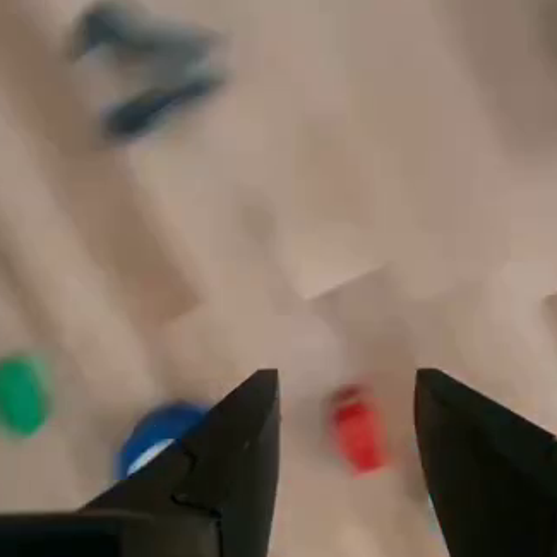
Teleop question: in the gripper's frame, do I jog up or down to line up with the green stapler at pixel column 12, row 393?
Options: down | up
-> down
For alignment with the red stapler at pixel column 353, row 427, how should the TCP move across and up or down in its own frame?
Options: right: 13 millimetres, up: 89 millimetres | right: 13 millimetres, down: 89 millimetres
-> right: 13 millimetres, down: 89 millimetres
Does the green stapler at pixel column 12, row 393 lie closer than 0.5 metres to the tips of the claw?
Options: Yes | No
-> Yes
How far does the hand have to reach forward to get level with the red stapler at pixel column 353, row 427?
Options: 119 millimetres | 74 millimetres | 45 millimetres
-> 119 millimetres
